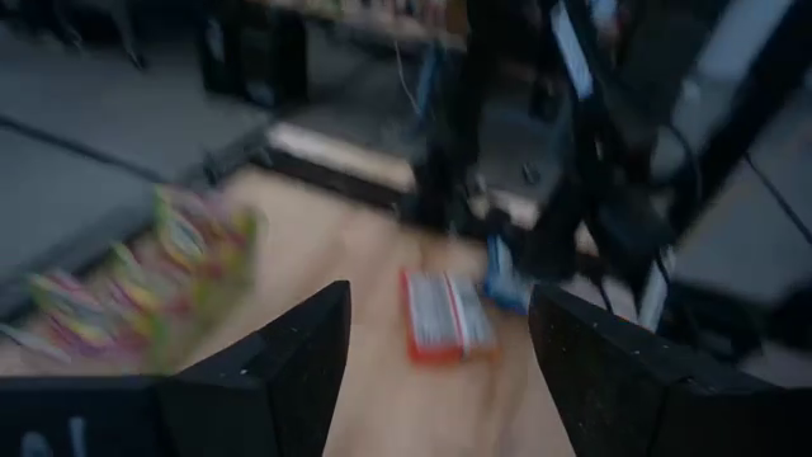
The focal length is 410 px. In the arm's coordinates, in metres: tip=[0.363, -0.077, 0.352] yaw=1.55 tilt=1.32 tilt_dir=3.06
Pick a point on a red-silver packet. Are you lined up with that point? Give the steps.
Red-silver packet: at (444, 315)
Spot straight below the gripper: below the picture
Error right in the picture ~ 0.105 m
Error up in the picture ~ 0.301 m
Picture right, in the arm's axes = (cos(yaw), sin(yaw)) = (cos(1.55), sin(1.55)) = (0.021, 1.000)
Picture up, in the arm's axes = (-sin(yaw), cos(yaw)) = (-1.000, 0.021)
Move = error right * picture right + error up * picture up = 0.105 * (0.021, 1.000) + 0.301 * (-1.000, 0.021) = (-0.299, 0.111) m
Goal = tip + move = (0.363, -0.077) + (-0.299, 0.111) = (0.064, 0.034) m
Distance to move = sqrt((-0.299)**2 + 0.111**2) = 0.319 m
Lined up (within 0.02 m)? 0.319 >= 0.02, so no
